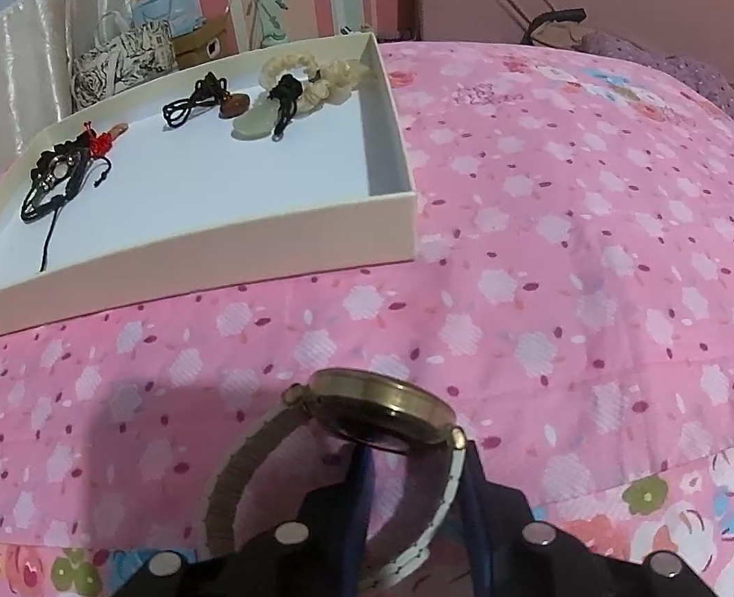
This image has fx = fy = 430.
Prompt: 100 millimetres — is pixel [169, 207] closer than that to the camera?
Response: nope

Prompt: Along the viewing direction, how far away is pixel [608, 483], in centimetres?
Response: about 10.5 centimetres

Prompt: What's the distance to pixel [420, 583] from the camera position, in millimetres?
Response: about 97 millimetres

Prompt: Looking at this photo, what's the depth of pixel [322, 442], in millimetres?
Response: about 129 millimetres

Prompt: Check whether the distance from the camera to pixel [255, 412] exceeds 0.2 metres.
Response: nope

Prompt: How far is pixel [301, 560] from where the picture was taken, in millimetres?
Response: about 68 millimetres

